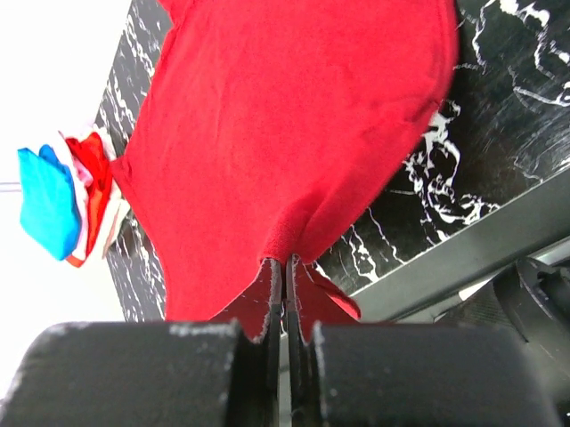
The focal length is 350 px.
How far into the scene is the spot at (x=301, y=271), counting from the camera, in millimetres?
Looks like 120 millimetres.
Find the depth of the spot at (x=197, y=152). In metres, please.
Depth: 0.546 metres.
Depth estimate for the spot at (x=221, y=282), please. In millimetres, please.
529 millimetres from the camera.
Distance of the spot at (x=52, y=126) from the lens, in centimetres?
Roughly 85.4 centimetres from the viewpoint.
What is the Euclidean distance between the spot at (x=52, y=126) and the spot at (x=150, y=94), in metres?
Somewhere around 0.390 metres.
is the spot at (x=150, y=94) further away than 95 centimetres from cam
no
